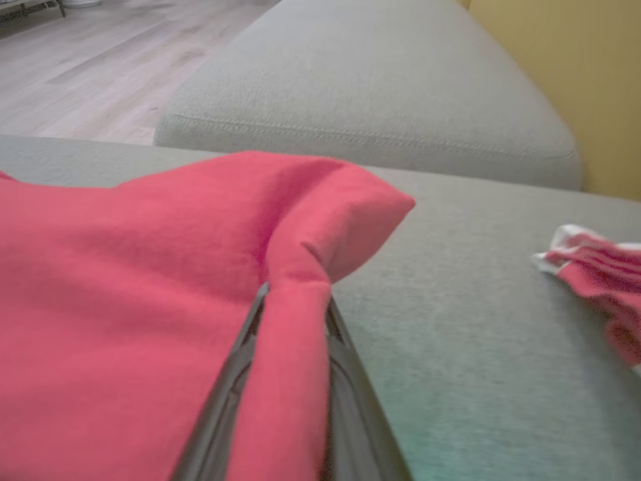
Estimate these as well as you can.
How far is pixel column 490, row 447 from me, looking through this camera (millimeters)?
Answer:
approximately 125 mm
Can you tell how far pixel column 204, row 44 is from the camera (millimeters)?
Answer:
approximately 1871 mm
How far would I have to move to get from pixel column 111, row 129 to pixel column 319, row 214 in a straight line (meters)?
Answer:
approximately 1.254 m
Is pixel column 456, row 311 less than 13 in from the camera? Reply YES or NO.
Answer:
YES
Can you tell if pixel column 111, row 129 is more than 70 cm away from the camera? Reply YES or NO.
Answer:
YES
